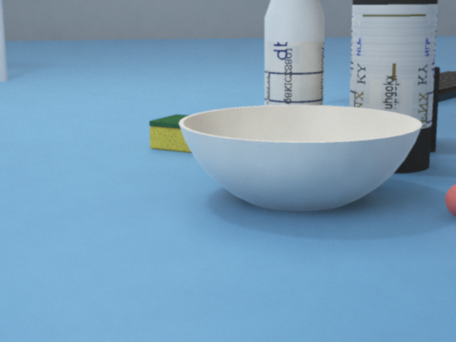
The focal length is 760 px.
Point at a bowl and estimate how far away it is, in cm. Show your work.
Pixel: (300, 163)
Edges: (195, 158), (405, 158)
Size in pixels = 405 − 195 = 210 px
Real size ≈ 15.5 cm
Depth = focal length × real size / size in pixels = 760 × 15.5 / 210 = 56.1 cm
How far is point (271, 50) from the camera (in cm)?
74.8
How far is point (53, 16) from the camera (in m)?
3.246
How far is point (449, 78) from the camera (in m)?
1.353
